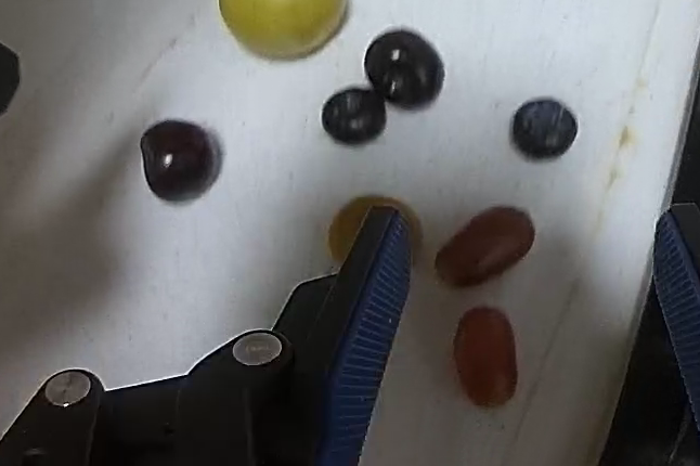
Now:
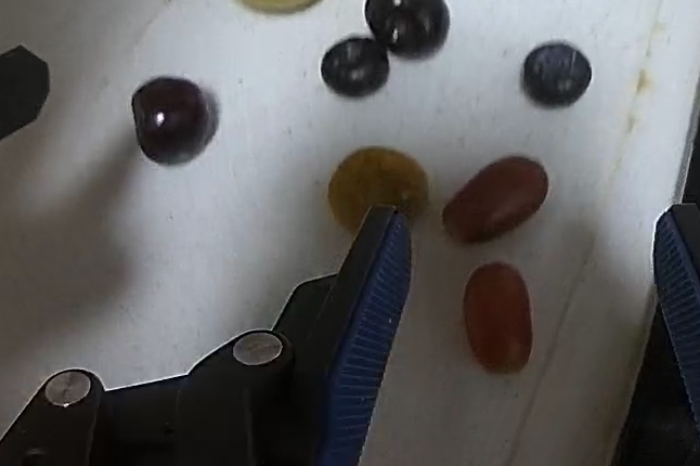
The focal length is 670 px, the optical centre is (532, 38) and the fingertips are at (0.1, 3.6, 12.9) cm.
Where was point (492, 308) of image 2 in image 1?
[480, 347]
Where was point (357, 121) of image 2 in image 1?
[355, 169]
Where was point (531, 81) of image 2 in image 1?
[520, 135]
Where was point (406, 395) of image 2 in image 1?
[399, 424]
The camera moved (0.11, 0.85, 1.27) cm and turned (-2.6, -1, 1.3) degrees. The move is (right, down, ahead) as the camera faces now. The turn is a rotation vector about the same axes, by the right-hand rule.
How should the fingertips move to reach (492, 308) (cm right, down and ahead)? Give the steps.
Same point in image 1: (480, 347)
Lens distortion: too large to triangulate
Estimated depth ≈ 15.9 cm
Right of the camera ≈ -1.0 cm
Down from the camera ≈ 6.8 cm
From the fingertips = (right, down, depth) − fingertips = (-1.0, 6.8, 15.9) − (0.1, 3.6, 12.9) = (-1.1, 3.2, 3.0) cm
Is that point where the fingertips would close? no
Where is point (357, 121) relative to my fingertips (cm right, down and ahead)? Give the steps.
Same point in image 1: (355, 169)
Lens distortion: too large to triangulate
Estimated depth ≈ 20.9 cm
Right of the camera ≈ -5.6 cm
Down from the camera ≈ 2.7 cm
From the fingertips = (right, down, depth) − fingertips = (-5.6, 2.7, 20.9) − (0.1, 3.6, 12.9) = (-5.7, -0.9, 8.0) cm
Is that point where the fingertips would close? no
